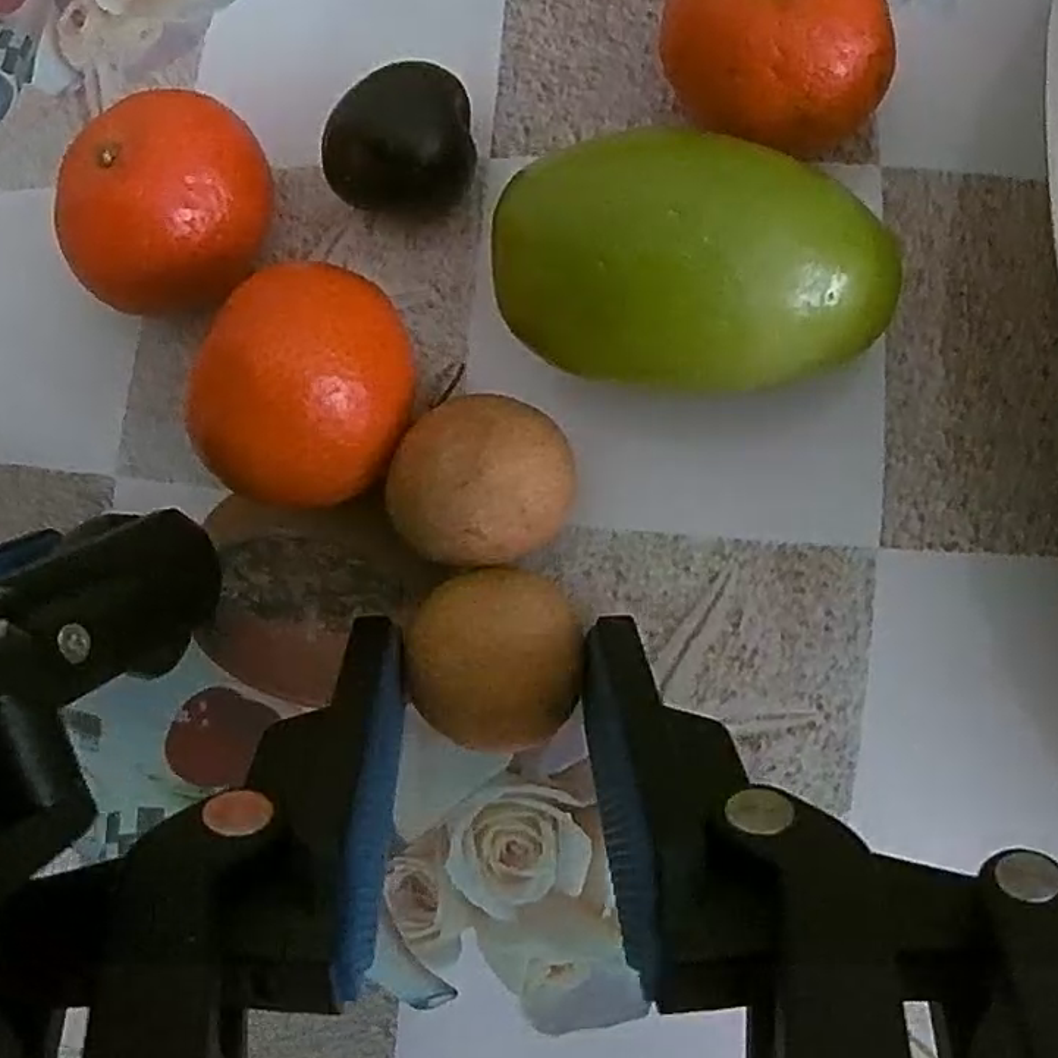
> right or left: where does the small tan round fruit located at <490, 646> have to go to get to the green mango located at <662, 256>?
Right.
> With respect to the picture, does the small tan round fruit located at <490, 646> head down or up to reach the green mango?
Up.
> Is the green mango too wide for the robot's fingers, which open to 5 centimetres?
No.
